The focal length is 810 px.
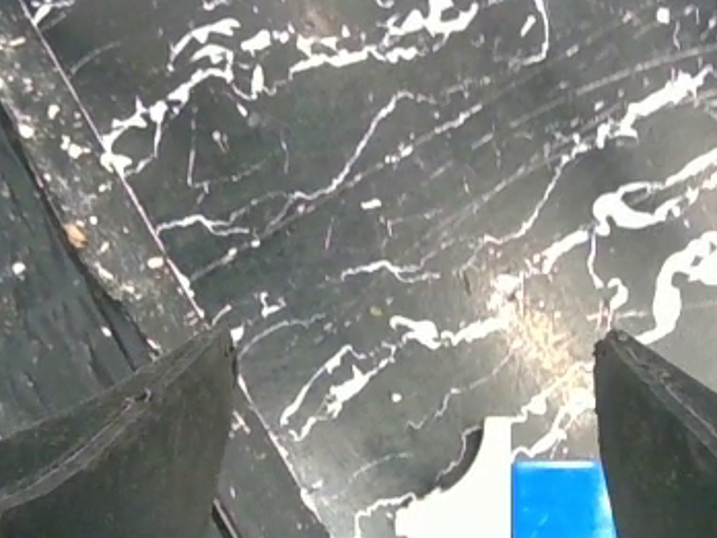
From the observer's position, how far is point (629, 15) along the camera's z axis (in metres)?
0.373

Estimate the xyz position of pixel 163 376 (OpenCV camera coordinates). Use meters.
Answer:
(-0.028, 0.015, 0.119)

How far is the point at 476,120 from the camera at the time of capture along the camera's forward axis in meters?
0.370

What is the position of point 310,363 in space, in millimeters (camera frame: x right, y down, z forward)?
(-20, 41, 354)

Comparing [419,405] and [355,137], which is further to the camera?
[355,137]

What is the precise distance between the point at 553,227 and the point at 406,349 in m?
0.084

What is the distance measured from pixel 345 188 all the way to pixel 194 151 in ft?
0.241

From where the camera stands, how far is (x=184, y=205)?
0.377m

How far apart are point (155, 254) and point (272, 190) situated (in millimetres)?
61

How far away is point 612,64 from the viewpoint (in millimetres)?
368

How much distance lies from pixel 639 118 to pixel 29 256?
288 millimetres

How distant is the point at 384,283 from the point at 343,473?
0.270 ft

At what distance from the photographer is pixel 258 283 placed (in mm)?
364

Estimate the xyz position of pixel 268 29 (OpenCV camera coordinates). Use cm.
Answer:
(-4.3, -11.6, 39.1)

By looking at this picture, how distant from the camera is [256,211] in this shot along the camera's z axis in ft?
1.220

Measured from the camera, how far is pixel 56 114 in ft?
1.312

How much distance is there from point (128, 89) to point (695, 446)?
0.352 meters

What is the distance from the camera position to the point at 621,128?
361mm

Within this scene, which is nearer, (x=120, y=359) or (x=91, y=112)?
(x=120, y=359)

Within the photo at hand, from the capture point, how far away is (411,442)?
0.342 metres

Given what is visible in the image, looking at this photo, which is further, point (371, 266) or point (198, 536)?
point (371, 266)

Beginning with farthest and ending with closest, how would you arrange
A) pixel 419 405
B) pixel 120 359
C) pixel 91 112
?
pixel 91 112 → pixel 120 359 → pixel 419 405

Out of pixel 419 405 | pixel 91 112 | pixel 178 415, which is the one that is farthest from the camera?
pixel 91 112
